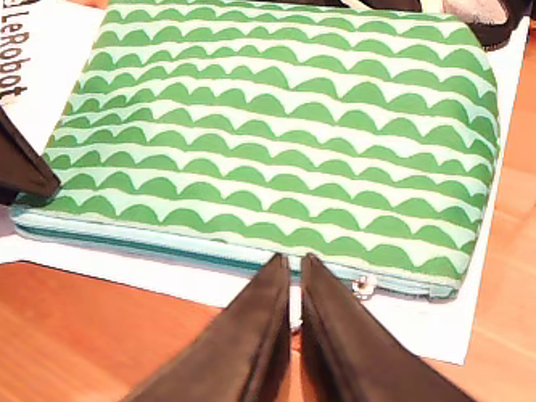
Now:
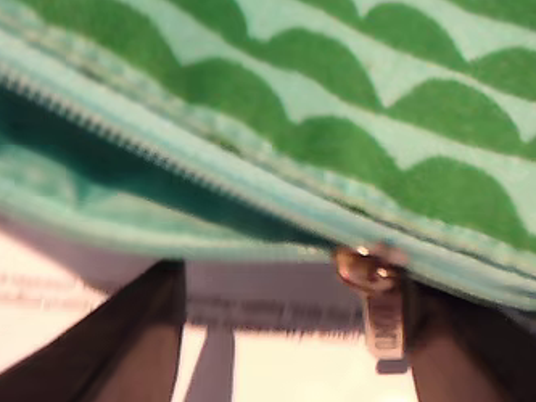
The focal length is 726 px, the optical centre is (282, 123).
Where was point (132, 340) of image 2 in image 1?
on the gripper
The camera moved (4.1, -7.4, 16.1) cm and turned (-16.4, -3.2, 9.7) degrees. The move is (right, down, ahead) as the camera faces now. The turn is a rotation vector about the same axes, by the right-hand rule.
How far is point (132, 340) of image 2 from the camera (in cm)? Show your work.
In image 1: it moves with the camera, so can't triangulate
Estimated depth ≈ 9.7 cm
